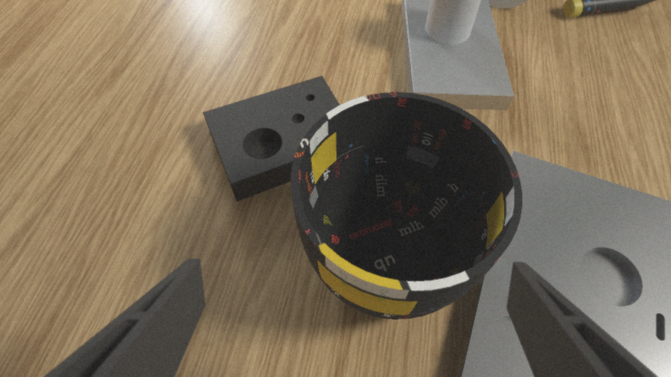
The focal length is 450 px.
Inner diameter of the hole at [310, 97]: 0.6 cm
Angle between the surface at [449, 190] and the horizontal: 77 degrees
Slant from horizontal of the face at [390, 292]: 90 degrees
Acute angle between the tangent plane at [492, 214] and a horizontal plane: 86 degrees
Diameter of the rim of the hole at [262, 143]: 2.2 cm
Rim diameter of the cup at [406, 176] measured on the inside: 8.2 cm
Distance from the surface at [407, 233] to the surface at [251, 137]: 10.5 cm
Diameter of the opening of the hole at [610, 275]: 3.1 cm
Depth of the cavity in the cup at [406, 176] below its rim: 7.6 cm
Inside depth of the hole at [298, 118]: 0.5 cm
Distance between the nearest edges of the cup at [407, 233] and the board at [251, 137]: 2.7 cm
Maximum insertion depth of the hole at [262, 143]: 1.3 cm
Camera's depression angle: 59 degrees
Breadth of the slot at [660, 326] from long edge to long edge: 0.4 cm
